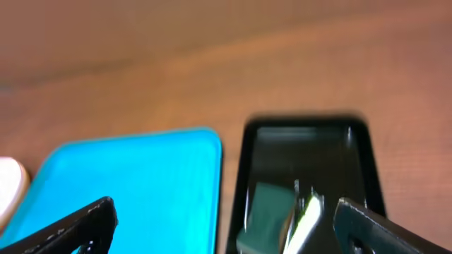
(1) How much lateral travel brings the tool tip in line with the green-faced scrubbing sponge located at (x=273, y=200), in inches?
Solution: right by 2.6 inches
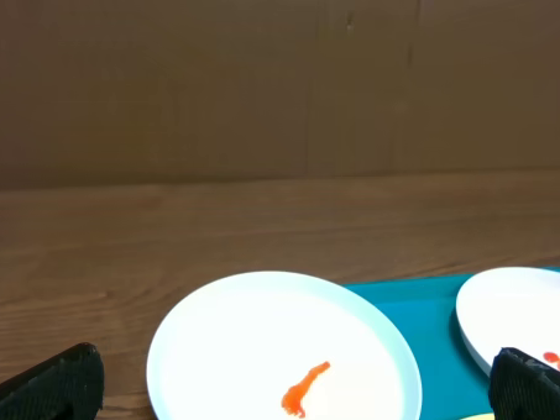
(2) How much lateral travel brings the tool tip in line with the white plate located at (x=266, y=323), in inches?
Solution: left by 1.0 inches
